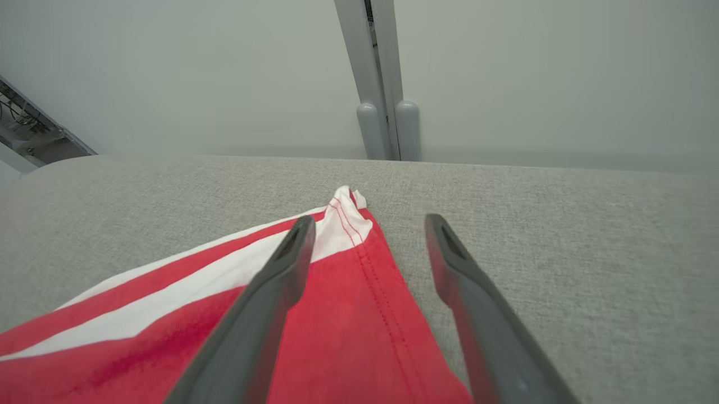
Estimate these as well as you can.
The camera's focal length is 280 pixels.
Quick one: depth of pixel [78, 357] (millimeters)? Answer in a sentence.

It's about 144 millimeters away.

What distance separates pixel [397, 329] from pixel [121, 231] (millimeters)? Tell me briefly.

Just about 244 millimeters.

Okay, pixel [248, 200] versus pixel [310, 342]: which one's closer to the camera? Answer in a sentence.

Pixel [310, 342] is closest.

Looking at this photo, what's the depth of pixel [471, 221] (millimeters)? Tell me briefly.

Close to 179 millimeters.

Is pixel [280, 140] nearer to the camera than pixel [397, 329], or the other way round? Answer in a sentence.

Pixel [397, 329] is nearer.

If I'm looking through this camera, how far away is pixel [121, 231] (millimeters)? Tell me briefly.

230 millimeters, roughly.

